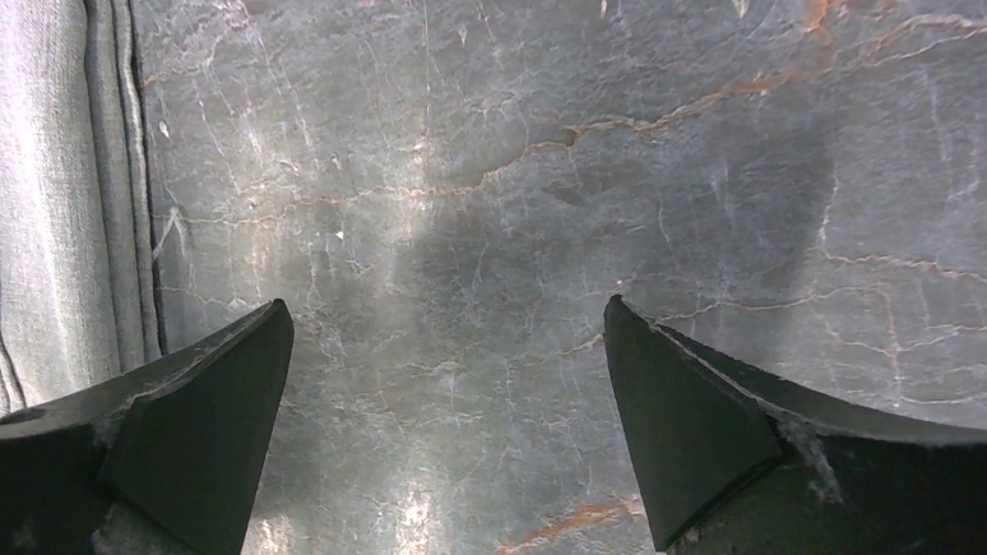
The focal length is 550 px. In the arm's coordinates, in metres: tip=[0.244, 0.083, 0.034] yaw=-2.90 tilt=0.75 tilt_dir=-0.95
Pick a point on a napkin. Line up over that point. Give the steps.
Napkin: pixel (15, 185)
Going straight down, the gripper lands at: (476, 286)
Gap right in the image ≈ -0.199 m
Gap up in the image ≈ 0.027 m
Image right, in the arm's axes = (cos(yaw), sin(yaw)) = (cos(-2.90), sin(-2.90)) = (-0.971, -0.239)
Image up, in the arm's axes = (-sin(yaw), cos(yaw)) = (0.239, -0.971)
Move = gap right · image right + gap up · image up = -0.199 · (-0.971, -0.239) + 0.027 · (0.239, -0.971) = (0.200, 0.021) m
Target = tip + move = (0.244, 0.083) + (0.200, 0.021) = (0.444, 0.104) m
Distance to move = √(0.200² + 0.021²) = 0.201 m
Lined up before the move (within 0.02 m)? 0.201 ≥ 0.02, so no
